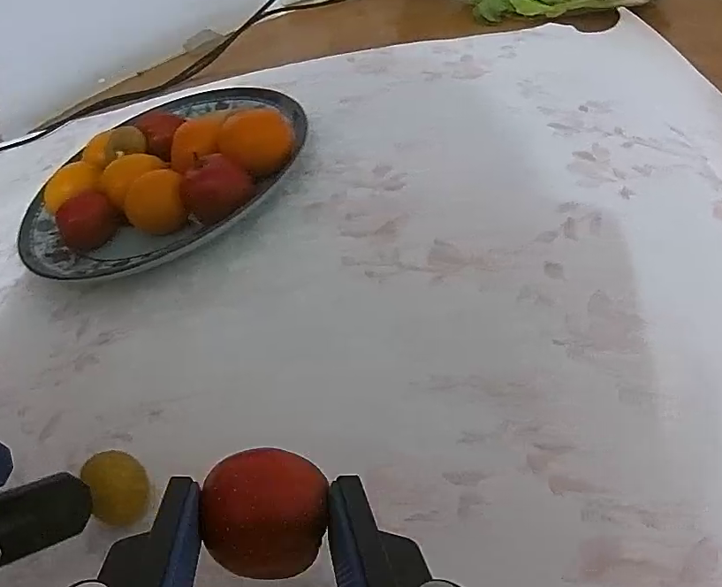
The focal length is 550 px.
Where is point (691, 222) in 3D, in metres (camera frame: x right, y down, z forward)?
(0.140, -0.033, 0.199)

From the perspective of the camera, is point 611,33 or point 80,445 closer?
point 80,445

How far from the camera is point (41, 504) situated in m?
0.12

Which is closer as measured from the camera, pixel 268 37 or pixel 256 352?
pixel 256 352

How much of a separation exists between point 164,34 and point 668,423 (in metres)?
0.53

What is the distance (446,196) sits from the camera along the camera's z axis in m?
0.24

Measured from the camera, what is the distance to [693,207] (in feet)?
0.67

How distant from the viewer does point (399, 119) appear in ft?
0.98

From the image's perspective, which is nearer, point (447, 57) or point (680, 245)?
point (680, 245)

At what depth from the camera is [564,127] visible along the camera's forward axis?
26.1cm

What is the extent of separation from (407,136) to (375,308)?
121 millimetres

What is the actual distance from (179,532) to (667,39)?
0.44 metres

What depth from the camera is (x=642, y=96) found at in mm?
269

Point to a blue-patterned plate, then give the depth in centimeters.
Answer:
(69,270), 24.3 centimeters

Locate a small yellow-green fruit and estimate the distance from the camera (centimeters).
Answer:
[117,486], 14.7 centimeters

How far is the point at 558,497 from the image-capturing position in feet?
0.46

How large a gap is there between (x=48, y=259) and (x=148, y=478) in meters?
0.15

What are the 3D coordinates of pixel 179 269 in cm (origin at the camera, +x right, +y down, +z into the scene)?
(-8.2, -1.2, 24.1)

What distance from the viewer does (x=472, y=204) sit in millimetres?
234

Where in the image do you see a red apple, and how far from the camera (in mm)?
(265,513), 106 mm
